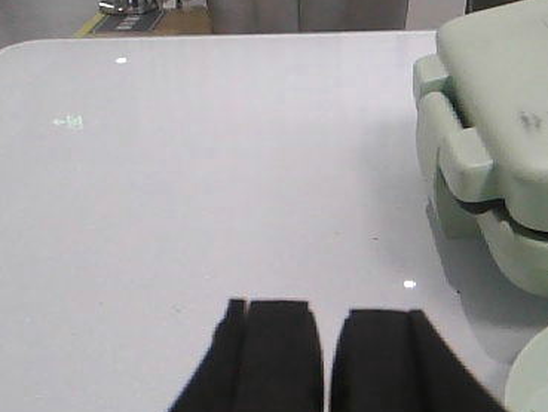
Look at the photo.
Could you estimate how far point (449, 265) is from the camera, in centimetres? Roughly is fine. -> 43 cm.
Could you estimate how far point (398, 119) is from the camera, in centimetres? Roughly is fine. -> 64 cm.
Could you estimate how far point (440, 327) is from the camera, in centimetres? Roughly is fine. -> 38 cm.
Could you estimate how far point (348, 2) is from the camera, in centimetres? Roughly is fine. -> 170 cm.
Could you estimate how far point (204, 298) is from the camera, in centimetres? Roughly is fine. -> 42 cm.
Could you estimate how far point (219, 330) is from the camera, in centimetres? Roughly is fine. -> 11 cm.
